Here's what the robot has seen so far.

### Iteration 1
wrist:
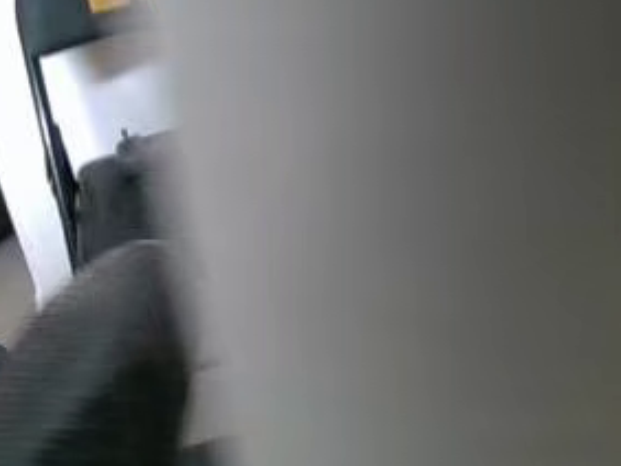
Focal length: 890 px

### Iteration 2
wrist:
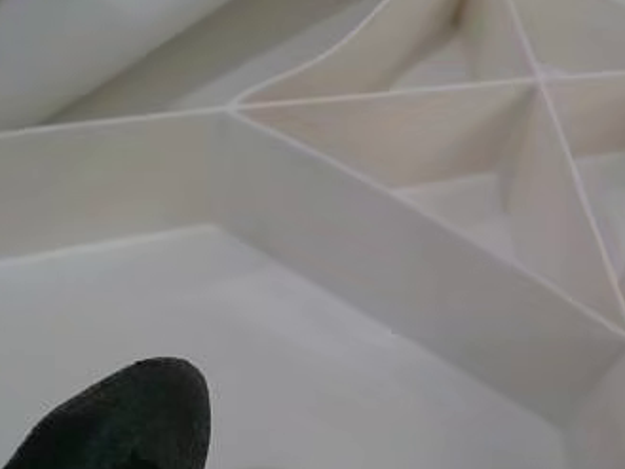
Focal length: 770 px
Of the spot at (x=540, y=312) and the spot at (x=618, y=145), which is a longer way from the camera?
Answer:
The spot at (x=618, y=145)
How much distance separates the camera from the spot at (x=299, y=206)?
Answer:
17.9 centimeters
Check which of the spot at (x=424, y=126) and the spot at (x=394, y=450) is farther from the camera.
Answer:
The spot at (x=424, y=126)
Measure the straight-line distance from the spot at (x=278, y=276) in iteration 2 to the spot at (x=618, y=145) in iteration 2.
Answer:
12.1 centimeters
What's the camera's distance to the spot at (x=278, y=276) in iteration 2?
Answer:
18.8 centimeters
